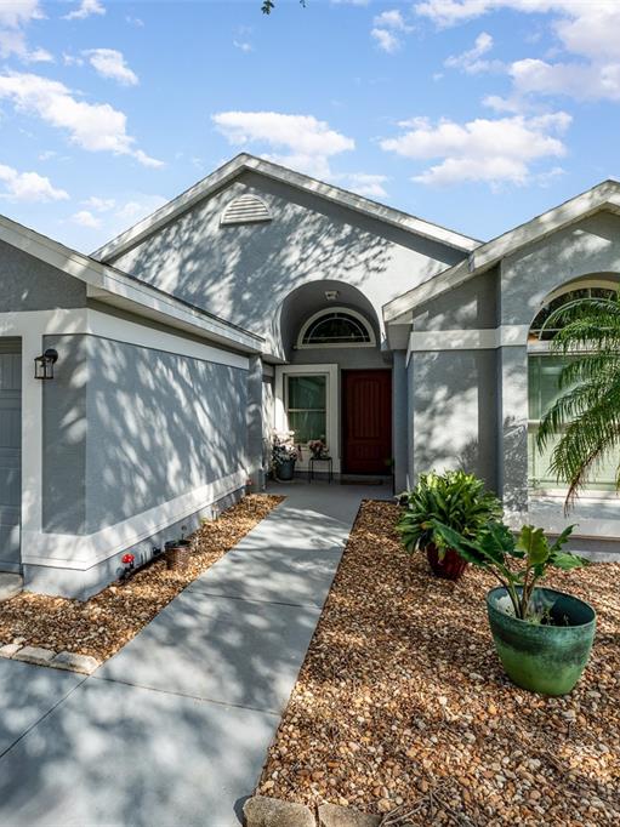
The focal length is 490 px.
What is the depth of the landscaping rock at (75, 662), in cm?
371.9
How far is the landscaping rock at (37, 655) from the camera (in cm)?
380.2
